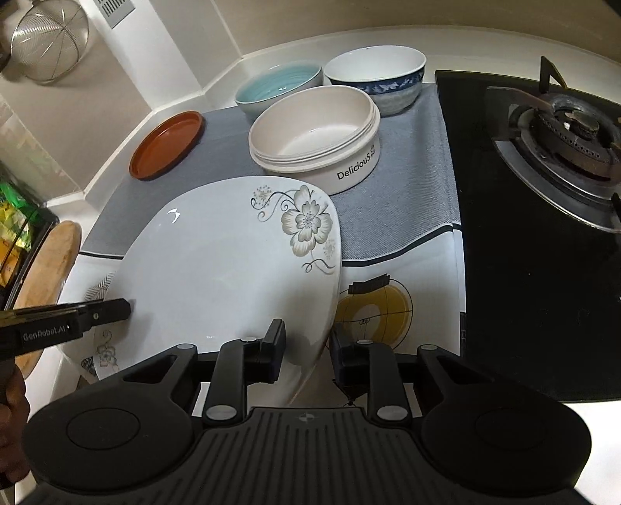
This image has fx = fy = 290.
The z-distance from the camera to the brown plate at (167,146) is 16.1 inches.
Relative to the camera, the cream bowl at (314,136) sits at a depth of 11.4 inches.
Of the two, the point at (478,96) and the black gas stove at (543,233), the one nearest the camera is the black gas stove at (543,233).
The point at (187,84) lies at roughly 15.7 inches from the camera.
